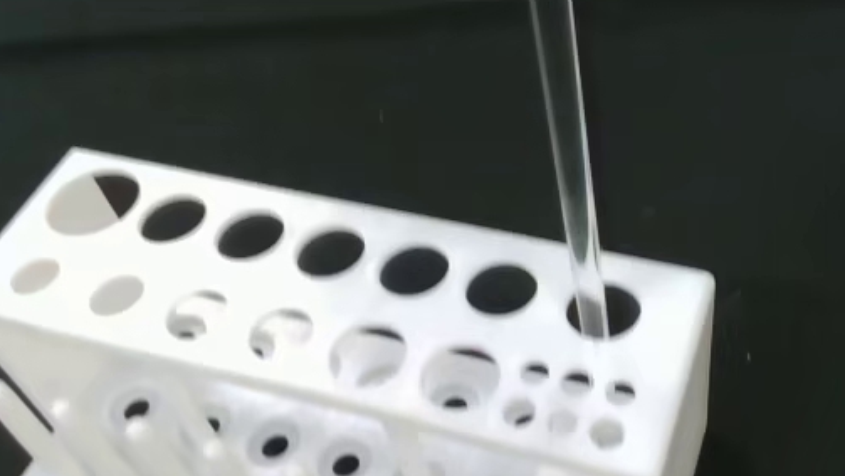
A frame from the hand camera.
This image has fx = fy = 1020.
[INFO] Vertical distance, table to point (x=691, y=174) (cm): 0.0
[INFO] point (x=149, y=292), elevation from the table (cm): 8.6
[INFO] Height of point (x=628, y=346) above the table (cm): 8.8
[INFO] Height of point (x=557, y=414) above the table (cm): 8.7
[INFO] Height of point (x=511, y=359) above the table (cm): 8.7
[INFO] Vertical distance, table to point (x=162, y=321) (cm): 8.7
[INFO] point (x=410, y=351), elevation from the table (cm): 8.8
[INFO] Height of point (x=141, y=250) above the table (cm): 8.6
